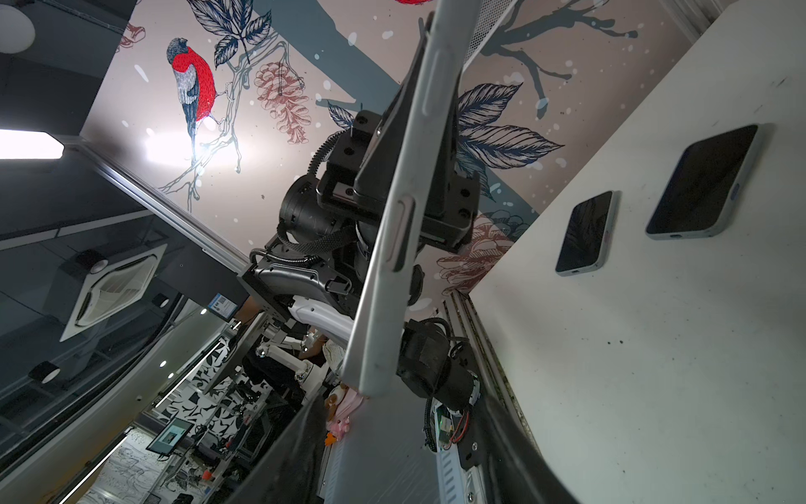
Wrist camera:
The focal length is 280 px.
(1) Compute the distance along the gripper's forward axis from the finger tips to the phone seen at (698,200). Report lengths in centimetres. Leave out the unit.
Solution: 25.4
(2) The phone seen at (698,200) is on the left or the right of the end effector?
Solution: right
